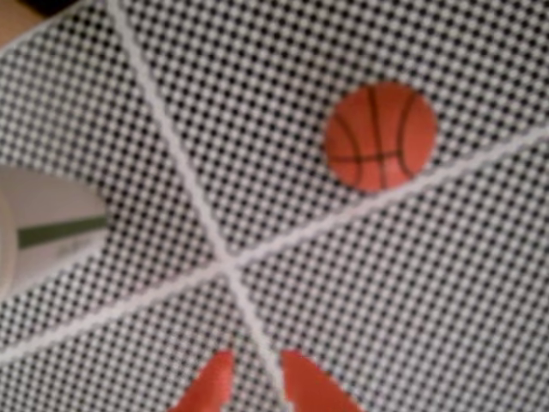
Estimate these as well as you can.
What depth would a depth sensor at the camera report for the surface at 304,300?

0.229 metres

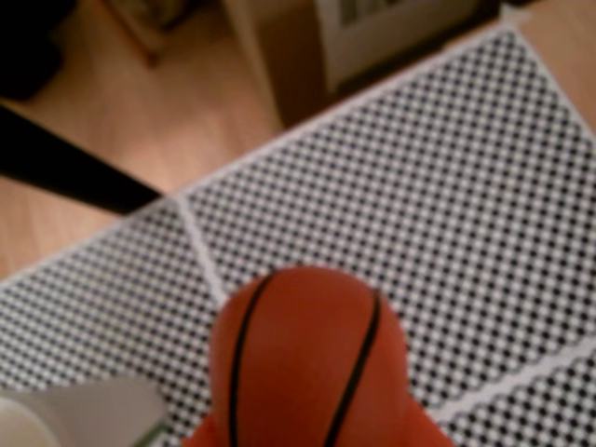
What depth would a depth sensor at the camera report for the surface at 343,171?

0.240 metres

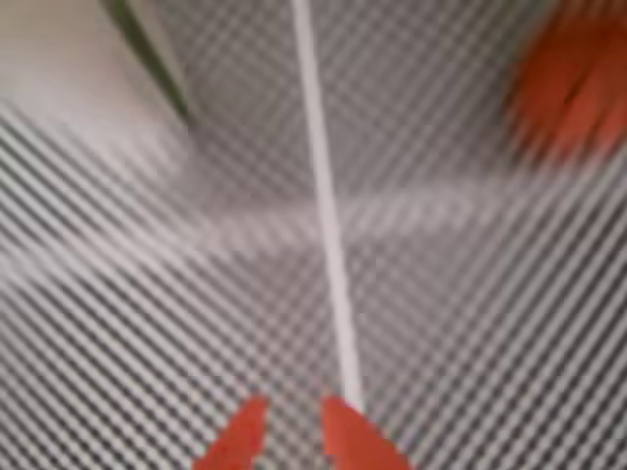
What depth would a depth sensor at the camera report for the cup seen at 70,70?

0.112 metres

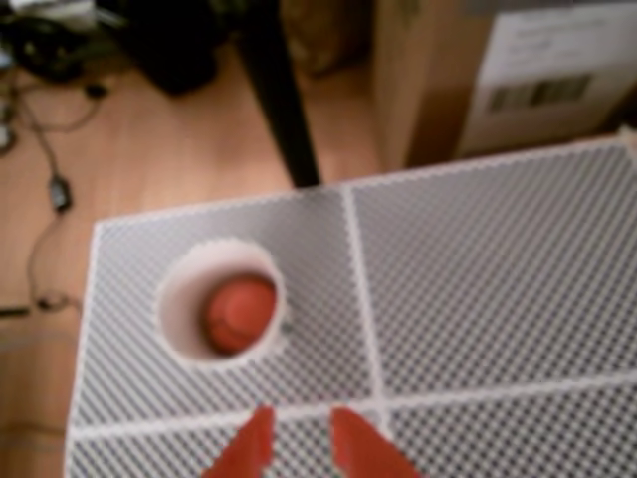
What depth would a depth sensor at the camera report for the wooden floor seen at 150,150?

0.974 metres

